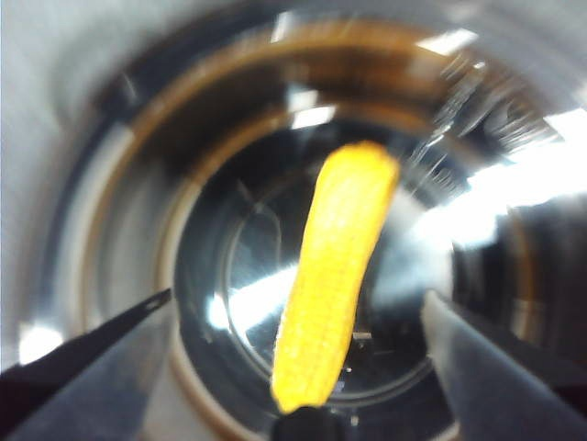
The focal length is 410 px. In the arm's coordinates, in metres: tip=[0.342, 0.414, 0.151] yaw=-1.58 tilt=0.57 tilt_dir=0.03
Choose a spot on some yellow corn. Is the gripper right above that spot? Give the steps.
Yellow corn: at (338, 277)
Where the gripper would land: (301, 299)
Offset right in the picture ≈ 0.016 m
Offset up in the picture ≈ 0.009 m
Picture right, in the arm's axes = (cos(yaw), sin(yaw)) = (cos(-1.58), sin(-1.58)) = (-0.009, -1.000)
Picture up, in the arm's axes = (-sin(yaw), cos(yaw)) = (1.000, -0.009)
Move = offset right × picture right + offset up × picture up = 0.016 × (-0.009, -1.000) + 0.009 × (1.000, -0.009) = (0.009, -0.016) m
Target = tip + move = (0.342, 0.414) + (0.009, -0.016) = (0.351, 0.398) m
Length of the move = √(0.009² + (-0.016)²) = 0.018 m
Lined up (within 0.02 m)? 0.018 < 0.02, so yes
